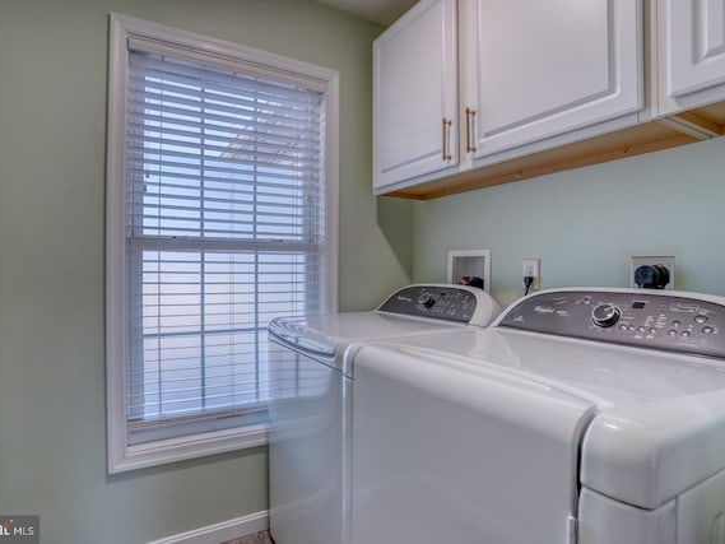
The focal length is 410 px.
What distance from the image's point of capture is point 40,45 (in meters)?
1.39

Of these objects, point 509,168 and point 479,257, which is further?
point 479,257

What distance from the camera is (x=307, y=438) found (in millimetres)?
1316

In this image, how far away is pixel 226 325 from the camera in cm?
175

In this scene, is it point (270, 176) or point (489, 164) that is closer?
point (489, 164)

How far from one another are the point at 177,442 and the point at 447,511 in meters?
1.29

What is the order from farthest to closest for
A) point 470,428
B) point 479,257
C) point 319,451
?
point 479,257 > point 319,451 > point 470,428

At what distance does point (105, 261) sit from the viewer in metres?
1.48

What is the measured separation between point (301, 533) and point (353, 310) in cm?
97

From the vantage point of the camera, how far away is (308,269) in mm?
1967

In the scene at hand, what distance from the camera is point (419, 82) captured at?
1615 millimetres

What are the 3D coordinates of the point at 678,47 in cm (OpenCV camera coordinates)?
(69, -49, 90)

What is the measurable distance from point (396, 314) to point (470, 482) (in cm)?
115

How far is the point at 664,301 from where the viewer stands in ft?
3.35

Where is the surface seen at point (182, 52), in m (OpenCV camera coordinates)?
(-0.71, -0.87, 1.61)

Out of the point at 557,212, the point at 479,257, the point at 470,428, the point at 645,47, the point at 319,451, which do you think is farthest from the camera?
the point at 479,257

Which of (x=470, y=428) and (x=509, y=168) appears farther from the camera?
(x=509, y=168)

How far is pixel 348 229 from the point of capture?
6.61 ft

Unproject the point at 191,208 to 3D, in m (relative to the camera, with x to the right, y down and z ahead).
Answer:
(-0.70, -0.26, 1.67)

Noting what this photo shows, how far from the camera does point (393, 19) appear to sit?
2.06 meters

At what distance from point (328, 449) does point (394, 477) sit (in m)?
0.36

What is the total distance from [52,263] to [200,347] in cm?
60

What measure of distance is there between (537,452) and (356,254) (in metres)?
1.52
